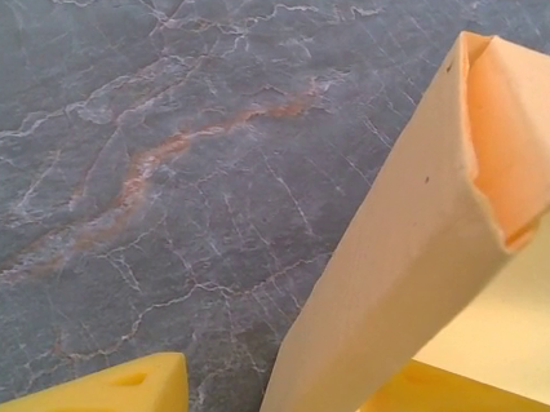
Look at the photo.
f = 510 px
- How much lateral travel brings the tool tip in line with the creased paper box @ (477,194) (cm)? Roughly is fine. Leave out the unit. Count left as positive.
= -2
- To aim the TCP right at the creased paper box, is that up or down in the image?
= up
